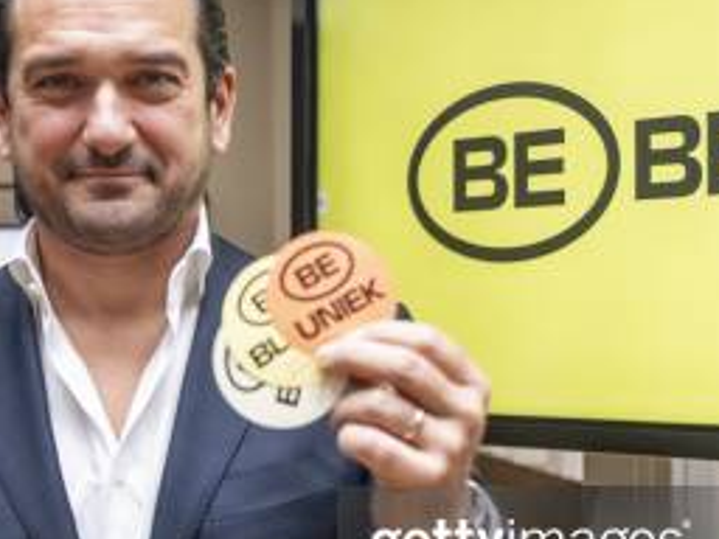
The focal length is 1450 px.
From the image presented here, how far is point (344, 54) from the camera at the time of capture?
206 cm

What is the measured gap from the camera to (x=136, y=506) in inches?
49.1

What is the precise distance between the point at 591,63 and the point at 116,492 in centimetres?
89

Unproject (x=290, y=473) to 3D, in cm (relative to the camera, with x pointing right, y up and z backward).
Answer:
(-6, -17, -124)

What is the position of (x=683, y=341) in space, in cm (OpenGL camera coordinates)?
(39, -9, -181)

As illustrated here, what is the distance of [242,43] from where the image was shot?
37.5 ft

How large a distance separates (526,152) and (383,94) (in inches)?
9.5

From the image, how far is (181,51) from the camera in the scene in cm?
122

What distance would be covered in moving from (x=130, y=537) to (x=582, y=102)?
89 cm

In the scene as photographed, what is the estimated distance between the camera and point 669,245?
5.89ft

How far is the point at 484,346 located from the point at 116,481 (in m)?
0.78

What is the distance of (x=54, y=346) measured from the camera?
129cm

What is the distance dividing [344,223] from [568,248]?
0.35 meters

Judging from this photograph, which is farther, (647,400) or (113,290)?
(647,400)

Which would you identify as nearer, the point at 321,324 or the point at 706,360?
the point at 321,324

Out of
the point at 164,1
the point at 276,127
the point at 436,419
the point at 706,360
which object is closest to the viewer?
the point at 436,419

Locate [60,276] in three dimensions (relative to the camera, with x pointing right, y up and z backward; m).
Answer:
(-0.28, -0.01, -1.32)

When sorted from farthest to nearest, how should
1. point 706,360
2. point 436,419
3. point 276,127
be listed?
point 276,127 > point 706,360 > point 436,419

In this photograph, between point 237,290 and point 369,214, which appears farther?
point 369,214

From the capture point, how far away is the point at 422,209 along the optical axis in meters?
1.99

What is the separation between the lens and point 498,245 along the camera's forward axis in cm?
193

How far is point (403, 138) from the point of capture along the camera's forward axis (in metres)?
2.00

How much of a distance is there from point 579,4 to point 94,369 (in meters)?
0.86
